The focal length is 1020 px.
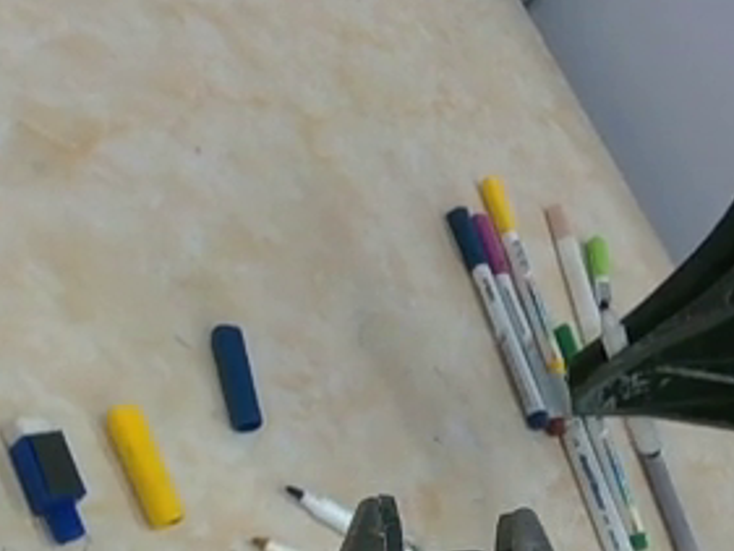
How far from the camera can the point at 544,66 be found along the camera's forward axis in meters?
0.858

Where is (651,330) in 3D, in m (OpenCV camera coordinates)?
(0.106, 0.020, 0.373)

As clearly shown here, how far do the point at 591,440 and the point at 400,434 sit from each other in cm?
14.5

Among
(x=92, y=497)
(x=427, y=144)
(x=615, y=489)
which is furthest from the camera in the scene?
(x=427, y=144)

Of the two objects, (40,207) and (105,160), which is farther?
(105,160)

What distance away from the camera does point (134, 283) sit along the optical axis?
39.2cm

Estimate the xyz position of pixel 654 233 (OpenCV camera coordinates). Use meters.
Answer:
(0.233, -0.034, 0.821)

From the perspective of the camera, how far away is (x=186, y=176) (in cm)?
45.2

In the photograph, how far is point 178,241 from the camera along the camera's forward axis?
1.387ft

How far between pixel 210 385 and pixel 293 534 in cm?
6.4

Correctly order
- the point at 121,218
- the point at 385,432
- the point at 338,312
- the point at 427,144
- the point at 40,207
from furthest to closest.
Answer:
the point at 427,144
the point at 338,312
the point at 385,432
the point at 121,218
the point at 40,207

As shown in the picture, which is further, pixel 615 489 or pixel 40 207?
pixel 615 489

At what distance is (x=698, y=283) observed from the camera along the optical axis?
36.4 centimetres

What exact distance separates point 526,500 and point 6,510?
259mm

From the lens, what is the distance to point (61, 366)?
1.137 feet

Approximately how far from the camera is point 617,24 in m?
0.908

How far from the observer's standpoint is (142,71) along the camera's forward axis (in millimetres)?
473

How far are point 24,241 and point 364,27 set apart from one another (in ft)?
1.132

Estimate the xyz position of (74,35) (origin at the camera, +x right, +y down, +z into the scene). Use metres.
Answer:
(-0.123, -0.100, 0.457)

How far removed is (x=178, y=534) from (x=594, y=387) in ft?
0.526

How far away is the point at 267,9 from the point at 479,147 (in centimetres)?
16.6

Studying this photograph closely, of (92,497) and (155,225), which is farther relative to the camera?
(155,225)

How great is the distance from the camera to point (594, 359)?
1.261 feet
